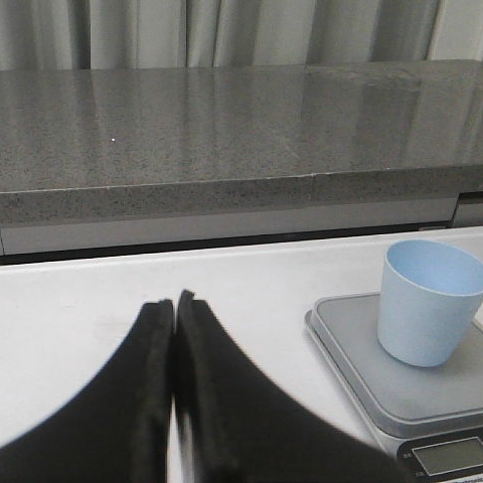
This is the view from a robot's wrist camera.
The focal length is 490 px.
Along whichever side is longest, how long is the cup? 100 millimetres
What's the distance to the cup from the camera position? 377 millimetres
